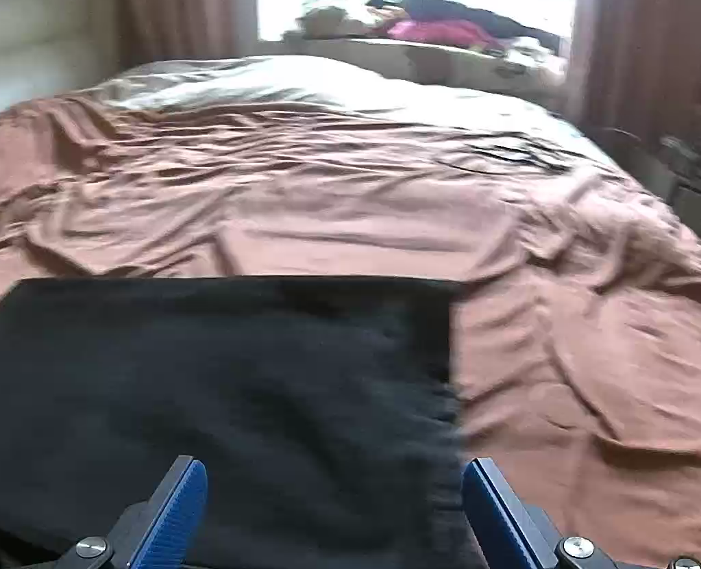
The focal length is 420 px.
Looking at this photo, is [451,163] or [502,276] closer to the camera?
[502,276]

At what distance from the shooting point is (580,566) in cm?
5.9

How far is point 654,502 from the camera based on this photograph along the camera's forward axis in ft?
0.739

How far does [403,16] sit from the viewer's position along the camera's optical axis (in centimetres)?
148.1

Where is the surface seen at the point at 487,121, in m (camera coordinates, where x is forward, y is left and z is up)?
(0.943, -0.322, 0.395)

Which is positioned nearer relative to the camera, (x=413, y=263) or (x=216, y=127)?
(x=413, y=263)

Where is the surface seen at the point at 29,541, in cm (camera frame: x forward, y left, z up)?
(13.4, 15.3, -11.5)

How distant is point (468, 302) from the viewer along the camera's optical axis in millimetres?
408

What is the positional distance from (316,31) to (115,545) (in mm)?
1634

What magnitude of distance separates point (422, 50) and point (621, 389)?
4.574 feet

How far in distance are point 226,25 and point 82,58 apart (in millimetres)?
581

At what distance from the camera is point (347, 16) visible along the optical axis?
133.9 centimetres

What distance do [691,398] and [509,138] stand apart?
671mm

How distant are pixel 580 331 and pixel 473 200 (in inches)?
9.62

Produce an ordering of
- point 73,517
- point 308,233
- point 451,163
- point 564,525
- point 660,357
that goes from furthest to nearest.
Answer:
point 451,163 → point 308,233 → point 660,357 → point 564,525 → point 73,517

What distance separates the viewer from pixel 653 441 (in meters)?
0.261

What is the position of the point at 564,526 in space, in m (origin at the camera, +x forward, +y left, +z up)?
(0.222, -0.142, -0.150)

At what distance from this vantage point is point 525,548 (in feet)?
0.223

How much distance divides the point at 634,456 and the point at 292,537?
10.21 inches

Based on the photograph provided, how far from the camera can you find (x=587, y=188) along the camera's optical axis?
0.624 meters

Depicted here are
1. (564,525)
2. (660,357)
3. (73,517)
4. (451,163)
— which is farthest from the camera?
(451,163)

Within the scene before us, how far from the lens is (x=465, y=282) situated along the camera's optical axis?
1.417ft

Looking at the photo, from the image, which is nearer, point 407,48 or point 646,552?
point 646,552
